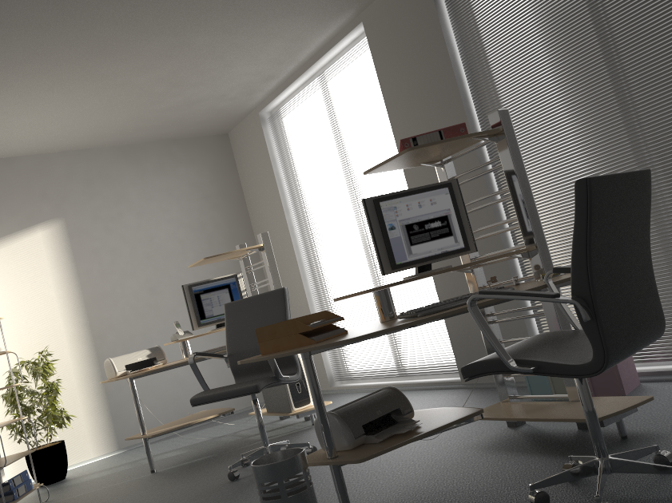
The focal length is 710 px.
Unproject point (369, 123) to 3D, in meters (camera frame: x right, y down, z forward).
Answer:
(0.28, -1.09, 6.01)

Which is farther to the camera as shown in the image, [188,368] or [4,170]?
[188,368]

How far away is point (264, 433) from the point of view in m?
4.34

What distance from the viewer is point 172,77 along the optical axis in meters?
5.79

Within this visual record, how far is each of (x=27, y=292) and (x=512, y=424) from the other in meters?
4.76

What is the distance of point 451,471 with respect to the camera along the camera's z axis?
3.22 m

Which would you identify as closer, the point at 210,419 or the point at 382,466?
the point at 382,466

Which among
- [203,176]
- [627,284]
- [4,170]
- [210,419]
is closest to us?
[627,284]

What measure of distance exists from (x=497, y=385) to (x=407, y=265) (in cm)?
93

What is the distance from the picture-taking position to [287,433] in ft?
17.6

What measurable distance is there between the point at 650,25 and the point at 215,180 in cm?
501

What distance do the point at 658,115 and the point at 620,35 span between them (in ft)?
1.58

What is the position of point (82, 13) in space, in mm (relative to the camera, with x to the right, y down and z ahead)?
(-1567, -1475, 4340)

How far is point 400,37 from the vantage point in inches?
205

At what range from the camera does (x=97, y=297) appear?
6854 mm

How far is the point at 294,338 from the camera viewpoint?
2.89 m

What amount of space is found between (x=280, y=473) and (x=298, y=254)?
467 centimetres

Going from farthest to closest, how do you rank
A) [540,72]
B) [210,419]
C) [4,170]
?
[4,170] > [210,419] > [540,72]

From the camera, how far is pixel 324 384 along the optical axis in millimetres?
7140

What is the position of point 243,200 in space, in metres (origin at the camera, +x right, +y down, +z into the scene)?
(-1.03, -0.57, 7.85)

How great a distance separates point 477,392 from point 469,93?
2.08 m

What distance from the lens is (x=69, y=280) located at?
675cm
